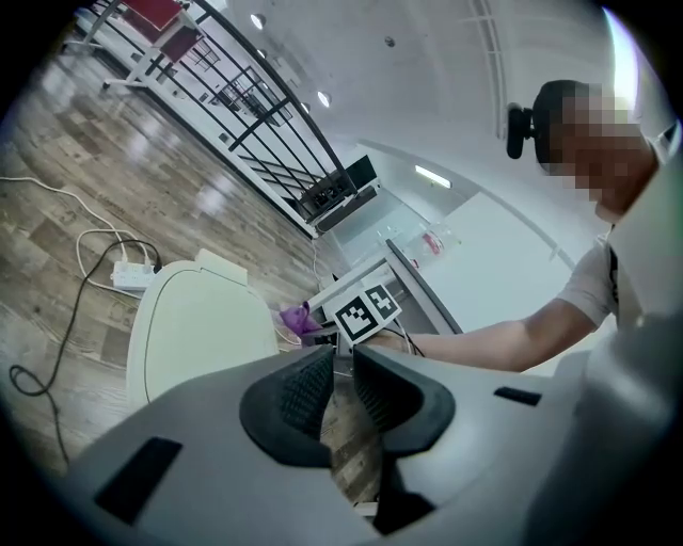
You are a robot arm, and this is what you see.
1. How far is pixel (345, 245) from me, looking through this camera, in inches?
Roughly 179.8 inches
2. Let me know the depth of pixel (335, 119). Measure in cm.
Roughly 373.2 centimeters
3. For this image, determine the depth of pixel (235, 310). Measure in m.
Roughly 0.221 meters
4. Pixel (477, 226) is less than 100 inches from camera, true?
Yes
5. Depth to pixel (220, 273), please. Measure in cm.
Roughly 23.8 centimeters
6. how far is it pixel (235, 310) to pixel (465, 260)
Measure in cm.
Roughly 151.7 centimeters
